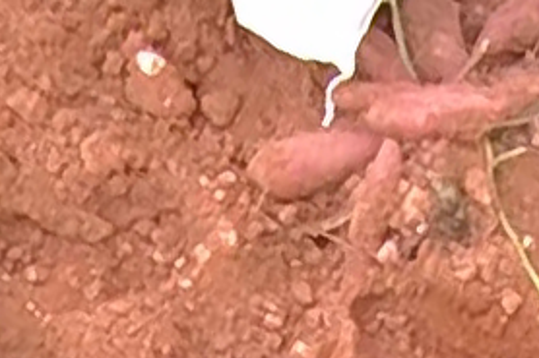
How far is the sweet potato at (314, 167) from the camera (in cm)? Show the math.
Edges: (248, 176), (383, 138)
Physical span ≈ 13.2 cm
Span in the image = √((383 - 248)² + (176 - 138)²) = 140 px
Focal length ≈ 1100 px
Distance = focal length · physical span / span in the image = 1100 · 13.2 / 140 = 103.7 cm
